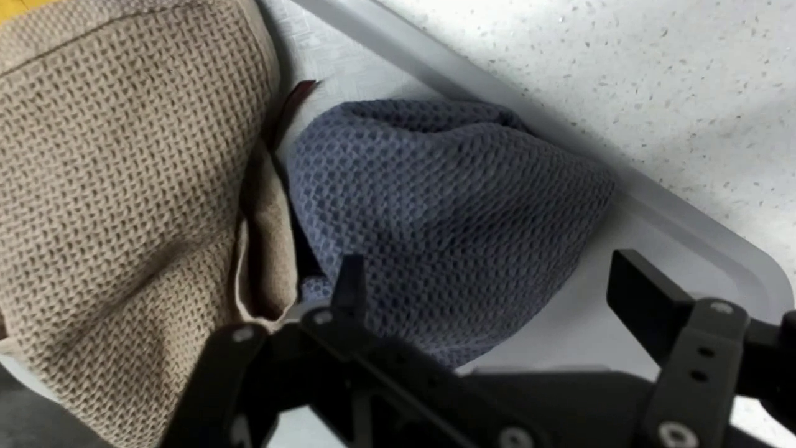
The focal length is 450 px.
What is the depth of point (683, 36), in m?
0.221
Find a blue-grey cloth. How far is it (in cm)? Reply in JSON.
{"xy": [436, 186], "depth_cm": 18.0}
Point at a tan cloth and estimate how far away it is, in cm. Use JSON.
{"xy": [125, 156], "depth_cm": 19.6}
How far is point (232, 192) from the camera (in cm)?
21.0
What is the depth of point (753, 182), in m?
0.245
